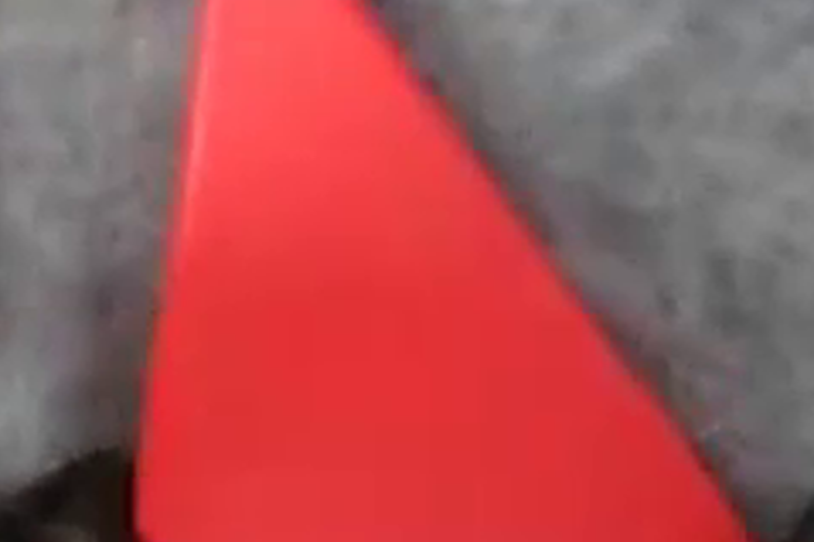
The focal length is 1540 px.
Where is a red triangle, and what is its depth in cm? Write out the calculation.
Pixel: (430, 533)
Edges: (145, 439), (729, 512)
Span in the image = √((729 − 145)² + (512 − 439)²) = 589 px
Actual span ≈ 4.3 cm
Distance from the camera = focal length × actual span ÷ span in the image = 1540 × 4.3 ÷ 589 = 11.2 cm
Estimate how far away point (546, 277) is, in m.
0.11
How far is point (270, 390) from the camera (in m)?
0.11
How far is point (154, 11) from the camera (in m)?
0.10
